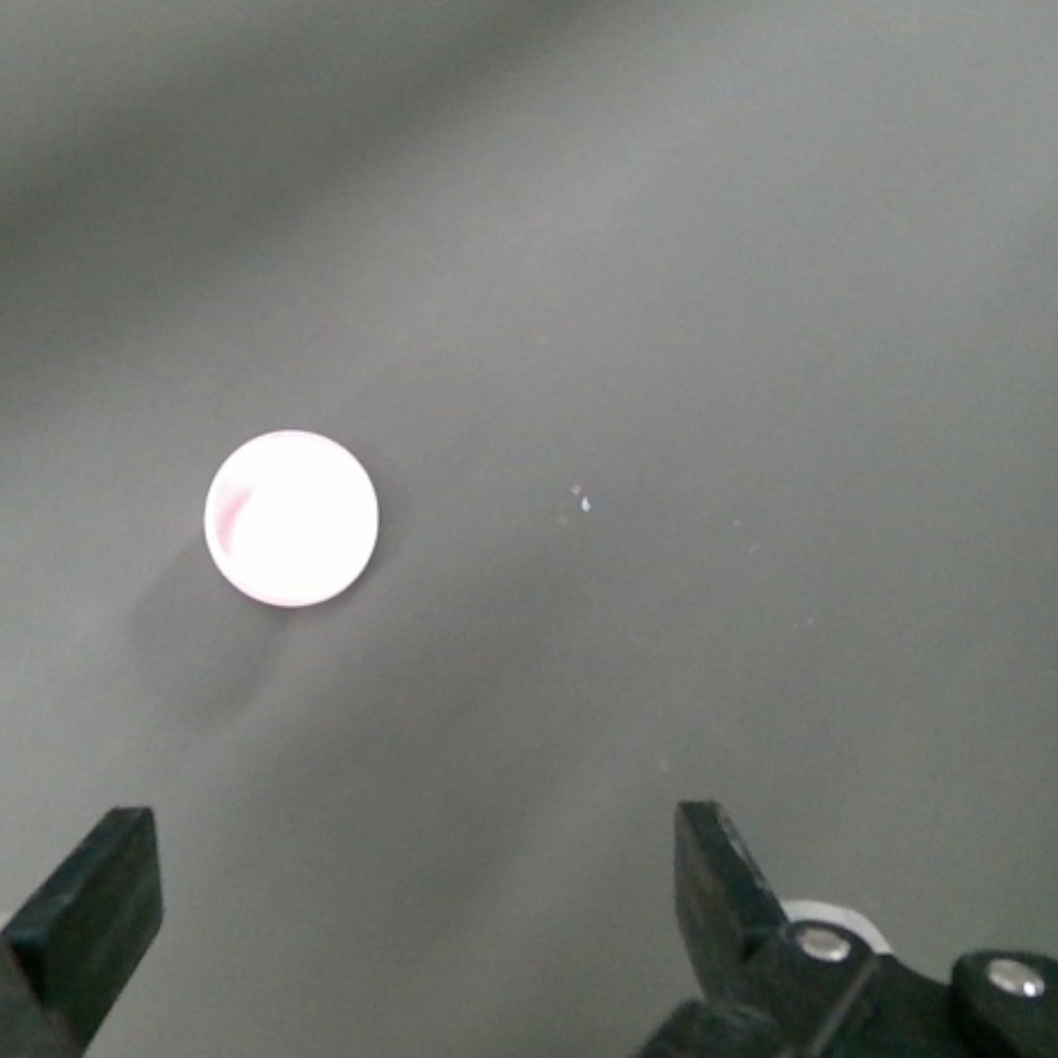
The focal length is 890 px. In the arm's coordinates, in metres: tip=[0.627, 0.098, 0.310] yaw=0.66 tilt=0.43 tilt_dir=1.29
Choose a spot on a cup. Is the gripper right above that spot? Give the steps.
Cup: pixel (291, 517)
Going straight down, the gripper lands at: (247, 745)
Gap right in the picture: about 0.013 m
Gap up in the picture: about 0.110 m
Picture right, in the arm's axes = (cos(yaw), sin(yaw)) = (cos(0.66), sin(0.66)) = (0.790, 0.613)
Picture up, in the arm's axes = (-sin(yaw), cos(yaw)) = (-0.613, 0.790)
Move = gap right * picture right + gap up * picture up = 0.013 * (0.790, 0.613) + 0.110 * (-0.613, 0.790) = (-0.057, 0.095) m
Target = tip + move = (0.627, 0.098) + (-0.057, 0.095) = (0.570, 0.193) m
Length of the move = sqrt((-0.057)^2 + 0.095^2) = 0.111 m
Lined up (within 0.02 m)? 0.111 >= 0.02, so no
